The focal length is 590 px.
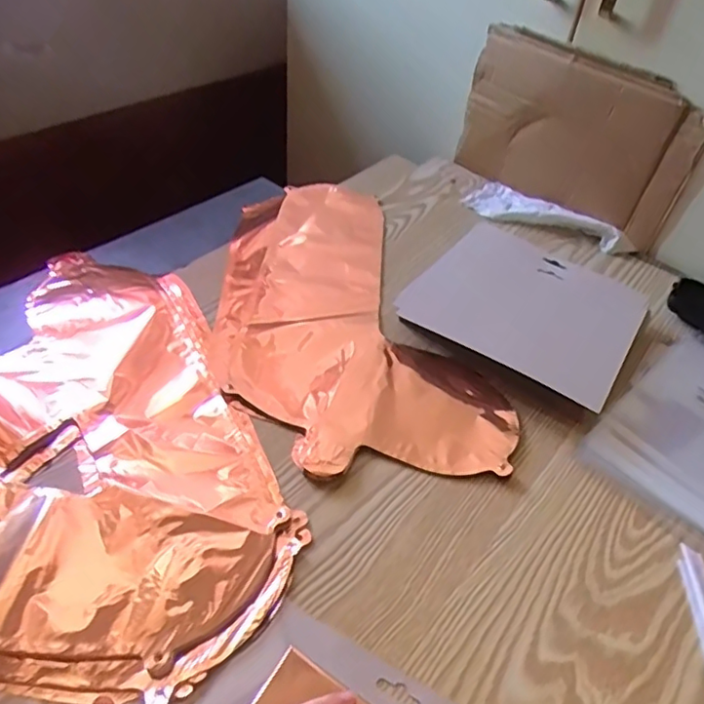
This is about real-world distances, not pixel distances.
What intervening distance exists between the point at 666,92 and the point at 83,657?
0.724m

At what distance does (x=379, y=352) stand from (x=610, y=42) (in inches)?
16.77

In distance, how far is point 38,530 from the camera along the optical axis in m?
0.396

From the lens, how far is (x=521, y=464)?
0.474 m

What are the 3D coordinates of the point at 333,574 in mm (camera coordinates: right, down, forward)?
(-12, 150, 397)

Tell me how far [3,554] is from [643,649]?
16.51 inches

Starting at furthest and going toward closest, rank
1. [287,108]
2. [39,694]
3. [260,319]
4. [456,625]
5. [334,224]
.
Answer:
[287,108]
[334,224]
[260,319]
[456,625]
[39,694]

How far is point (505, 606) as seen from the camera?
0.391m

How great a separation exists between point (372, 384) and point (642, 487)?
0.760 feet

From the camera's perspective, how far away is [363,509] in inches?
17.15

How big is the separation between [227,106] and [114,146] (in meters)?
0.246

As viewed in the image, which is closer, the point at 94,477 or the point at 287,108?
the point at 94,477

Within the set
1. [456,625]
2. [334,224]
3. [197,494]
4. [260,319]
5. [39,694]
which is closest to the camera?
[39,694]

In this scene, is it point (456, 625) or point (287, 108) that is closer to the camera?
point (456, 625)

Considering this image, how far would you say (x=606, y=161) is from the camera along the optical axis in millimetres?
705

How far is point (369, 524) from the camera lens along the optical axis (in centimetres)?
42.8

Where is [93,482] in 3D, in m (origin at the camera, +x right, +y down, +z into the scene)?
(-0.188, 0.095, 0.428)

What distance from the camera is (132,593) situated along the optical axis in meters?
0.370

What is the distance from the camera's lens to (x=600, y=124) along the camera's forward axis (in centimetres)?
68.2

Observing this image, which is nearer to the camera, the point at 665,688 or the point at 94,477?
the point at 665,688

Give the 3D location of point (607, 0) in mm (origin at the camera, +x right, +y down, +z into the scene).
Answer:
(266, -365, 611)

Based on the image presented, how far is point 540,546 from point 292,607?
0.599 ft

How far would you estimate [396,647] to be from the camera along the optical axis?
0.367m
